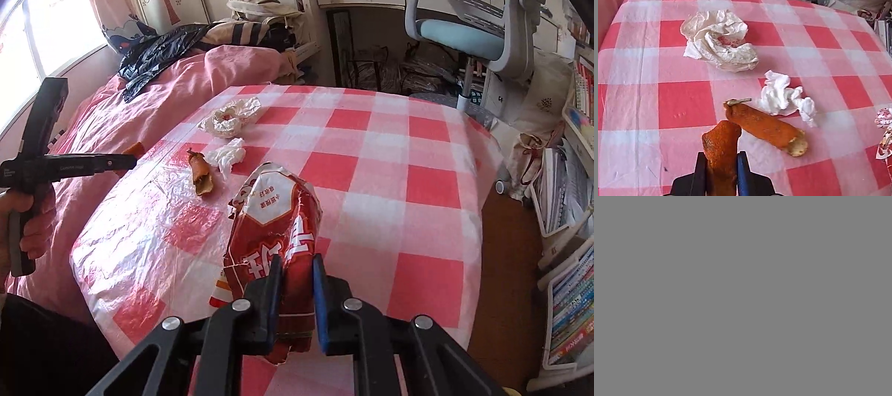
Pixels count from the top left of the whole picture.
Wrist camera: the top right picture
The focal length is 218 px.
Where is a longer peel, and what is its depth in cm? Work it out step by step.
Location: (766, 127)
Edge pixels: (758, 138), (771, 115)
Span in pixels = √((771 − 758)² + (138 − 115)²) = 26 px
Actual span ≈ 2.5 cm
Depth = focal length × actual span ÷ span in pixels = 218 × 2.5 ÷ 26 = 21.0 cm
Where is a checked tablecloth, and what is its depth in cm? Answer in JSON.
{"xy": [635, 100], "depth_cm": 20.8}
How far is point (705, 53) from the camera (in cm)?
21.6
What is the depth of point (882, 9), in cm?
70.7
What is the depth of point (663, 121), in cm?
20.1
